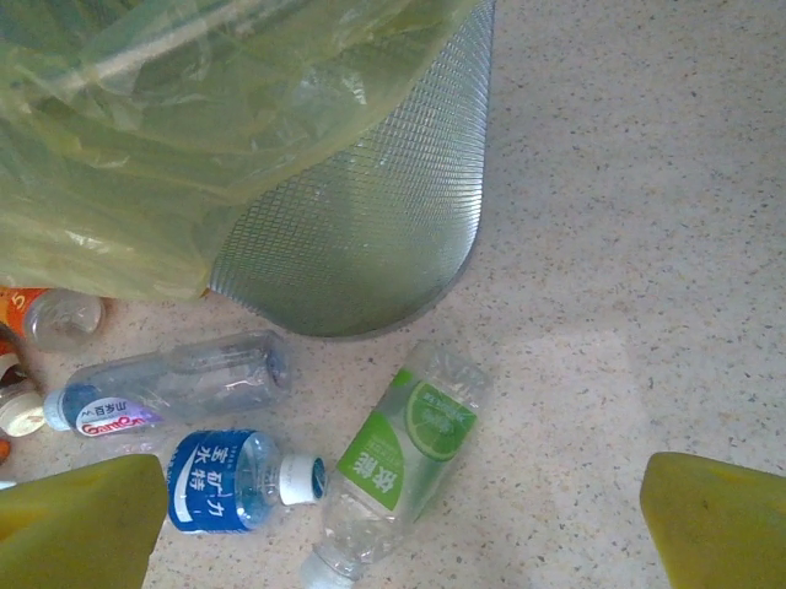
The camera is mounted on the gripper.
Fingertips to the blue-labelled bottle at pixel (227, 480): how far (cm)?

The distance from the fingertips to the blue-labelled bottle at pixel (227, 480) is 22.7 centimeters.

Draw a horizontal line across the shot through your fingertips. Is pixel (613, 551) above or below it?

In the shot, pixel (613, 551) is below the fingertips.

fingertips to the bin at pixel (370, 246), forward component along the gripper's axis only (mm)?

Moving straight along its axis, the tool tip reaches the level of the bin at pixel (370, 246) after 143 millimeters.

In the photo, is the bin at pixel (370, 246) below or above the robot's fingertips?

In the photo, the bin at pixel (370, 246) is above the robot's fingertips.

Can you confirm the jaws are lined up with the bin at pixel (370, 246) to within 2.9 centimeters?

Yes.

